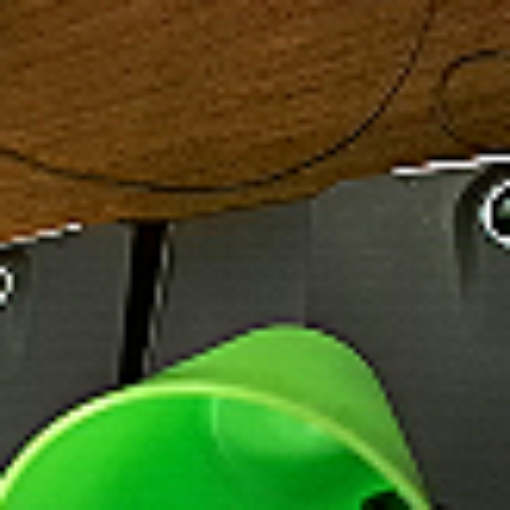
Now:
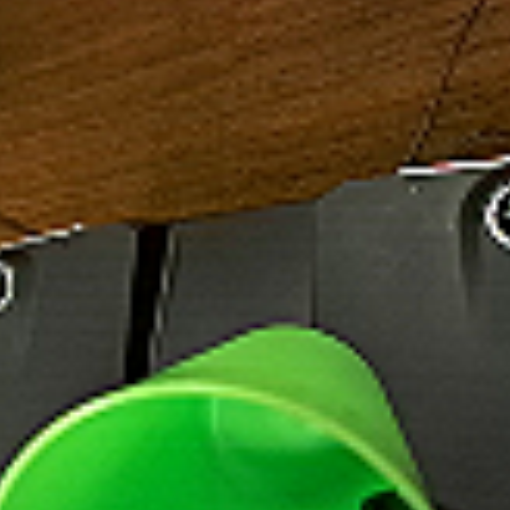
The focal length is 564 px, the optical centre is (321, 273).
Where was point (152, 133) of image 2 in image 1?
[150, 61]
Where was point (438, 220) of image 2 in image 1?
moved
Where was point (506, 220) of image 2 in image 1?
moved
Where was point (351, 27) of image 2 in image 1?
out of view
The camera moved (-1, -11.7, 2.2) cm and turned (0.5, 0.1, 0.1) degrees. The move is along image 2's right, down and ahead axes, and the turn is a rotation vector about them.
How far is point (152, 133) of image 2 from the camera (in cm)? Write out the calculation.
Same point in image 1: (150, 61)
Lens distortion: small
Corrected for the turn = (150, 61) rotated by (-0.5, -0.1, -0.1) degrees = (149, 67)
Shift in y = 67 - 133 = -66 px
Pixels from centre = 67 - 273 = -206 px
Depth = (focal length * move down - pixels from centre * move ahead) / shift = (564 * (-11.7) - (-206) * 2.2) / (-66) = (-6598.8 - (-453.2)) / (-66) = -6145.6 / (-66) = 93.1 cm
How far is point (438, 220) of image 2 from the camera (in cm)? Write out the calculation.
Same point in image 1: it moved, so can't triangulate
Estimated depth ~ 46.8 cm
